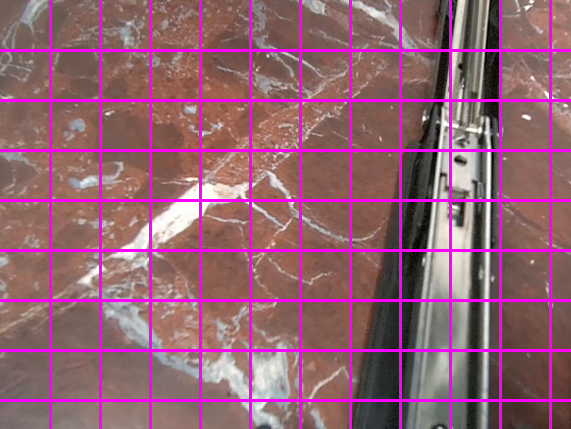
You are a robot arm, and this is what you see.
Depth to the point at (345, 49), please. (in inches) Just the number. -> 7.1
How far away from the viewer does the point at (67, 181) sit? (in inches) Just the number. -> 6.3
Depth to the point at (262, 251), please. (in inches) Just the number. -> 5.4
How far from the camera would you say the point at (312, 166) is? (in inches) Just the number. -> 6.0
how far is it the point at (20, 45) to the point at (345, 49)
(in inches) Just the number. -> 5.0
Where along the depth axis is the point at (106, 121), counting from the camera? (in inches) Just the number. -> 6.7
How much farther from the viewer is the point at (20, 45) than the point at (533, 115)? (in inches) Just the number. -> 1.7
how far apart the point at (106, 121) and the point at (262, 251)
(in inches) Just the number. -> 3.0
